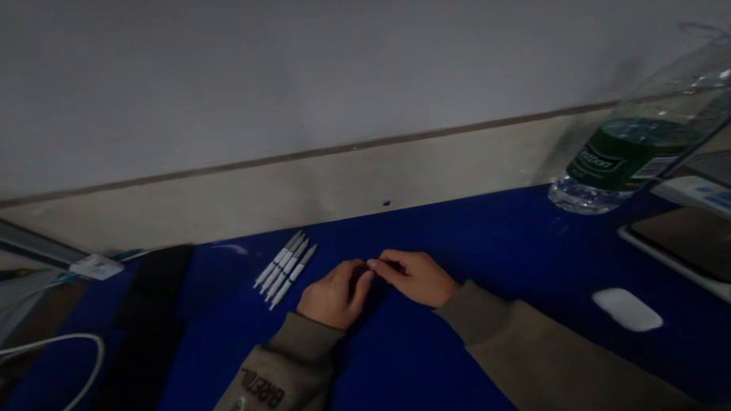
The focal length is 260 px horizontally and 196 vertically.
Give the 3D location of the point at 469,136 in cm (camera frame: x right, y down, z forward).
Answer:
(16.1, -14.1, 40.2)

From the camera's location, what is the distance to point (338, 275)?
0.315 m

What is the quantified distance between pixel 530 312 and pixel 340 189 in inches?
13.08

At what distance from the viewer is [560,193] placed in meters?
0.454

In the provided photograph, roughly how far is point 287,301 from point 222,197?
0.785ft

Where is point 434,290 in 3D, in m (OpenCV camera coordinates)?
(0.081, 0.133, 0.300)

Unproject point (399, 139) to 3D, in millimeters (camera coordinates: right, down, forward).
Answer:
(49, -127, 376)

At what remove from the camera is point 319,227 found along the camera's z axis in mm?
489

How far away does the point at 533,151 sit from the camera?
1.513ft

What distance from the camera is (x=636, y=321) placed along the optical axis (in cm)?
29.2

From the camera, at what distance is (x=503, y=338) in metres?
0.259

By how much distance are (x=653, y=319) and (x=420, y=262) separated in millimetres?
272

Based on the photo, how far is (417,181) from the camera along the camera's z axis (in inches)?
18.08

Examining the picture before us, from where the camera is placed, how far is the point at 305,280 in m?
0.393

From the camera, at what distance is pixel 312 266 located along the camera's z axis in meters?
0.411

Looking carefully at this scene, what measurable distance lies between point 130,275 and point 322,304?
393 mm
